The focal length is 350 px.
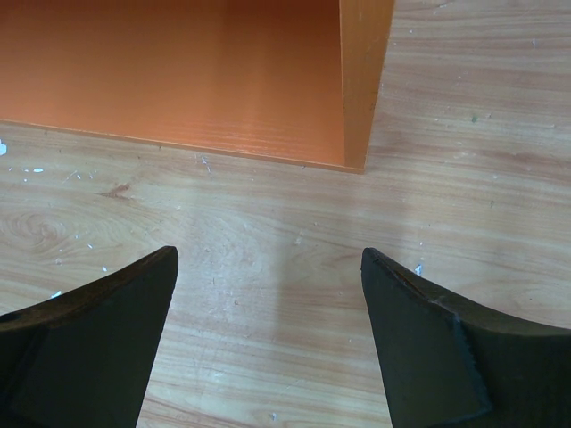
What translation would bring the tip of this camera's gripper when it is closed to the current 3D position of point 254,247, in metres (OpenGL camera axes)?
(-0.012, -0.004, -0.081)

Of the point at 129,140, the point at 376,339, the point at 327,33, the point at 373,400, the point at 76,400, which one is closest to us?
the point at 76,400

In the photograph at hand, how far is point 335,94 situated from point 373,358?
6.50 inches

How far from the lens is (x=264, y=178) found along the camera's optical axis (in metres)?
0.235

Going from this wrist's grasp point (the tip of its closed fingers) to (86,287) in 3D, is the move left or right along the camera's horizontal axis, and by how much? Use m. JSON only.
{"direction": "left", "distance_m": 0.050}

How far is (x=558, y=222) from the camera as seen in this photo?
0.654 feet

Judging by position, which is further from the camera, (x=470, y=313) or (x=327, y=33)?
(x=327, y=33)

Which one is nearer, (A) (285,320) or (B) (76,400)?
(B) (76,400)

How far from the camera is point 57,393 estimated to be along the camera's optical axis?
0.072 m

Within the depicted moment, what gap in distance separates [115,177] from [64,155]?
0.051 meters

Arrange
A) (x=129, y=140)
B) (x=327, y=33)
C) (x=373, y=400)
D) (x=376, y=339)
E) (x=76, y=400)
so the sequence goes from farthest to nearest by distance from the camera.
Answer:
(x=129, y=140)
(x=327, y=33)
(x=373, y=400)
(x=376, y=339)
(x=76, y=400)

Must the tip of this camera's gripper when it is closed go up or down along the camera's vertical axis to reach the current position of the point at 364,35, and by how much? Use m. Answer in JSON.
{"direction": "up", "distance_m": 0.064}

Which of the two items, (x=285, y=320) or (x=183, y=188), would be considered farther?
(x=183, y=188)

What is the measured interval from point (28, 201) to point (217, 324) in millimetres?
181

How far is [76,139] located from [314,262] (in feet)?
0.679

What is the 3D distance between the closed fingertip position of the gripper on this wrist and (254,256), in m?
0.082

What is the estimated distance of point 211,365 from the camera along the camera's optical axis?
224 mm

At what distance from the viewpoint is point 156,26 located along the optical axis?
25.5cm

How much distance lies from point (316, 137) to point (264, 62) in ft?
0.214

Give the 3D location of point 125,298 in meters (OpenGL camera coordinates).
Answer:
(-0.046, -0.026, -0.102)

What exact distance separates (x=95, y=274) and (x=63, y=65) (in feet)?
0.535

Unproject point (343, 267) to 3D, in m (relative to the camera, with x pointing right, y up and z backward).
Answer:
(0.038, -0.035, -0.218)

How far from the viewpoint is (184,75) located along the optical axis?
0.804 feet

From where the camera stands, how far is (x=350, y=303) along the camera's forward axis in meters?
0.214

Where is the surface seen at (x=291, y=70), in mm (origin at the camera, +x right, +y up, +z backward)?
(6, 94, -230)

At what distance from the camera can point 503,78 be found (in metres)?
0.216

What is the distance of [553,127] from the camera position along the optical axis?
20.7 cm
